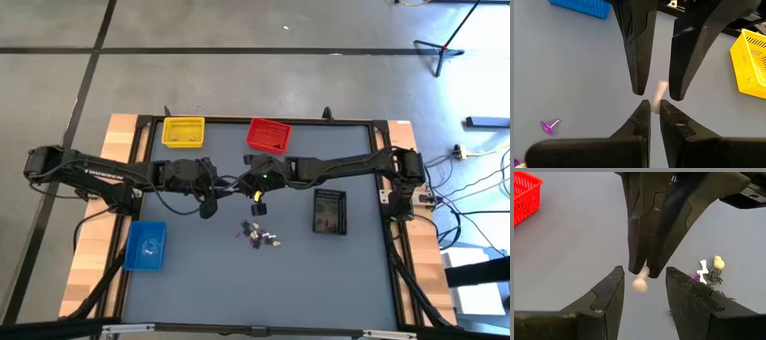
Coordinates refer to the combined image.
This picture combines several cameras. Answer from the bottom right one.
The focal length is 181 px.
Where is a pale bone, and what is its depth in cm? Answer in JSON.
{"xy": [640, 283], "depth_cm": 10.5}
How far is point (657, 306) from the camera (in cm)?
24.9
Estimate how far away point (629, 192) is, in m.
0.126
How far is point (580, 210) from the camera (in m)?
0.345
